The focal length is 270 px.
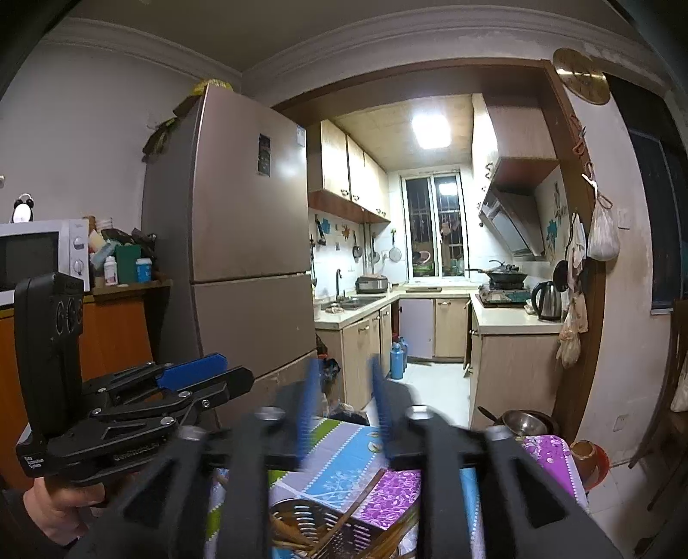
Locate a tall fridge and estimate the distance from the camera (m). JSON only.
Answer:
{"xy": [241, 241], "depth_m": 0.816}

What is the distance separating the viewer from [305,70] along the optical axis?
116.5cm

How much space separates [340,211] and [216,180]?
6.216ft

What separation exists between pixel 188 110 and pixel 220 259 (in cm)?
61.7

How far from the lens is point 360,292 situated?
3.08 metres

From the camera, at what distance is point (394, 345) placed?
264.4 centimetres

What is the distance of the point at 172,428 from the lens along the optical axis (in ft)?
0.29

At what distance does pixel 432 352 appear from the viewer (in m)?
2.79

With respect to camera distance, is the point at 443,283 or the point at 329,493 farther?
the point at 443,283

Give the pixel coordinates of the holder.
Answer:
[344,531]

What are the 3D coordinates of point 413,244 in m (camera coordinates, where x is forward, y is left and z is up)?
(3.284, -0.904, 0.626)

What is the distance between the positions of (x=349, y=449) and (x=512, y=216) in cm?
183.2

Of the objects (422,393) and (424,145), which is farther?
(424,145)

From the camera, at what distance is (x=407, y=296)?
9.338 ft

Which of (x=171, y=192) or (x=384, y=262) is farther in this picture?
(x=384, y=262)

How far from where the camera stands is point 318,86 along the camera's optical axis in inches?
45.16

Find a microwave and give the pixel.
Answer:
[39, 254]

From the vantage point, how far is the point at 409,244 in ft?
10.76

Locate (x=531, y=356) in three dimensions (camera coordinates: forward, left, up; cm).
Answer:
(110.2, -99.0, -33.2)

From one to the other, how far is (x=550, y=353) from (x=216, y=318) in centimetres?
152.4
